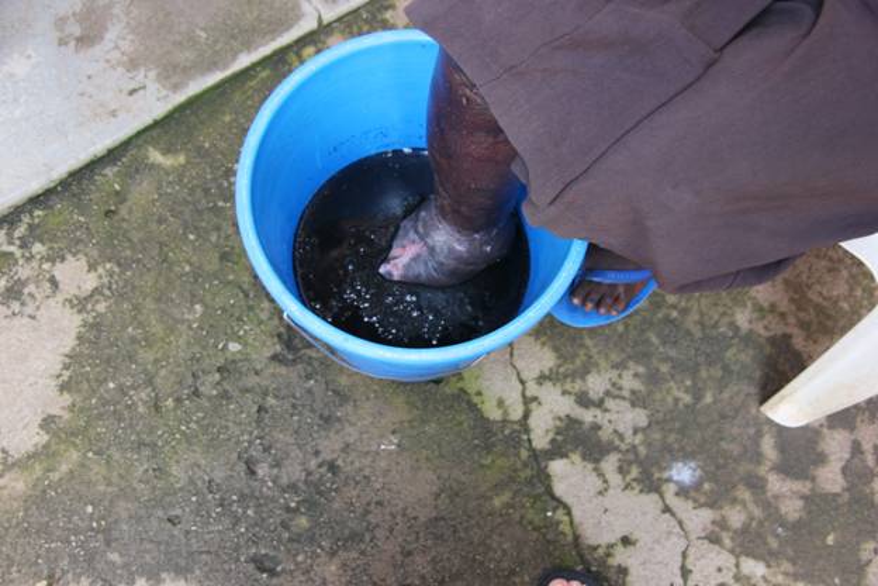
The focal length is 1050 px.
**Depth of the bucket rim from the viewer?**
0.880 m.

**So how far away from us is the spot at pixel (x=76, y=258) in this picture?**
1.174 m.

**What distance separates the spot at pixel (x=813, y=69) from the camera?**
0.703 m.

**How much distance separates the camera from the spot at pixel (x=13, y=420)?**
1.140 m.

